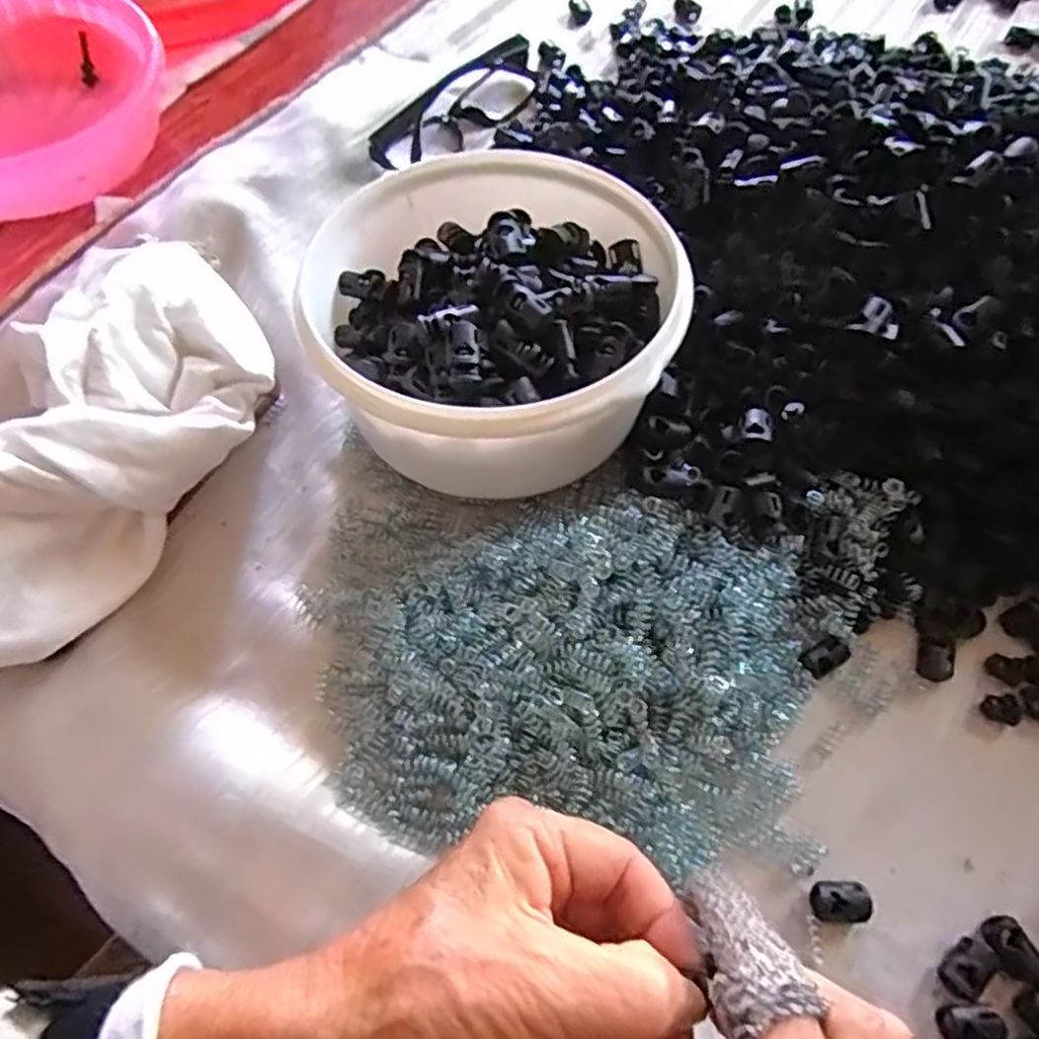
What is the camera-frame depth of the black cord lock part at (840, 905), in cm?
27.1
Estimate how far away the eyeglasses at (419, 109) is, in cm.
43.6
